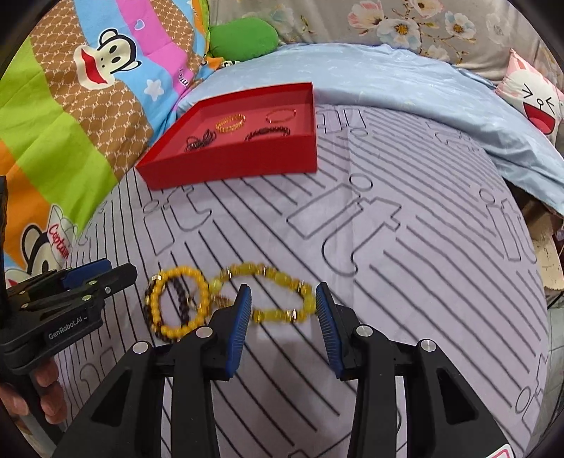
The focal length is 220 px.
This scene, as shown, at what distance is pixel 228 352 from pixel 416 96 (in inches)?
19.53

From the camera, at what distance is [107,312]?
0.562ft

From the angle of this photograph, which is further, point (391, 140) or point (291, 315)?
point (391, 140)

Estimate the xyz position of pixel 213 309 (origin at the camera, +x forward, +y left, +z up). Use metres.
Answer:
(0.163, 0.055, -0.058)

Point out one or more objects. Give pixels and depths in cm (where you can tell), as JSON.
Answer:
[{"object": "larger yellow-and-gold oval bracelet", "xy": [279, 278]}, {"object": "striped lilac bedsheet", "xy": [405, 247], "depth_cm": 16.6}, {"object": "green plush cushion", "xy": [243, 37]}, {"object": "round yellow bead bracelet", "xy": [183, 303]}, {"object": "light blue sheet", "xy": [423, 81], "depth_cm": 37.9}, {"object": "pink-white face pillow", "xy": [536, 102]}]

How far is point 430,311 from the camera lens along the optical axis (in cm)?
13.1

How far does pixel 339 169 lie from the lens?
0.23 m

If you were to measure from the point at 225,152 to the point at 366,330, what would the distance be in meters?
0.22

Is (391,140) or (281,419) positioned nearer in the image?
(281,419)

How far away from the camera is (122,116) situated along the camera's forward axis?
0.31 m

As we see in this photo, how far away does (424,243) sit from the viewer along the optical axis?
164 mm

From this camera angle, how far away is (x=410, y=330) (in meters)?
0.13

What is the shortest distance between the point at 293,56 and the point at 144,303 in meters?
0.90

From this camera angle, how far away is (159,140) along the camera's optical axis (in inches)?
11.07

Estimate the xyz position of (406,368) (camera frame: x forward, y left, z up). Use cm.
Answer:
(6.3, -4.8, -5.1)

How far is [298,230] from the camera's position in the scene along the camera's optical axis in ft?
0.64

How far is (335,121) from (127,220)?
351 millimetres

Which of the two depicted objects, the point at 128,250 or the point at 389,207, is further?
the point at 128,250
